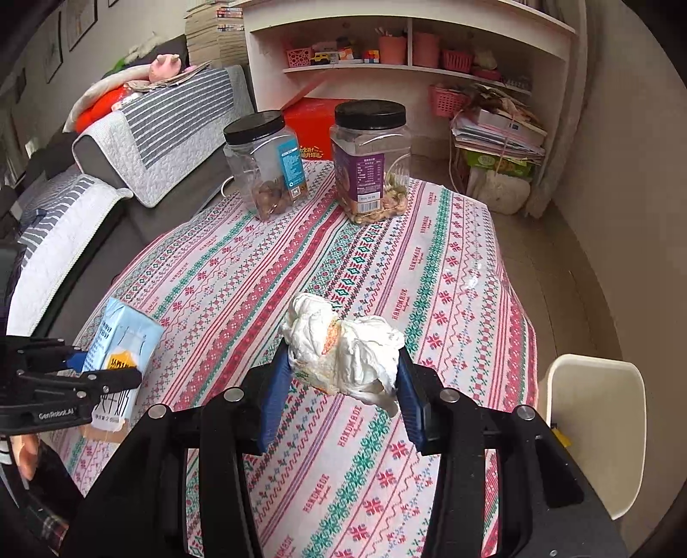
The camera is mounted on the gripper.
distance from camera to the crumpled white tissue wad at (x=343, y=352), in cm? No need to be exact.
approx. 10 centimeters

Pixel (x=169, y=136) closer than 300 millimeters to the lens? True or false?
false

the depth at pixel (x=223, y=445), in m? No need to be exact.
approx. 0.05 meters

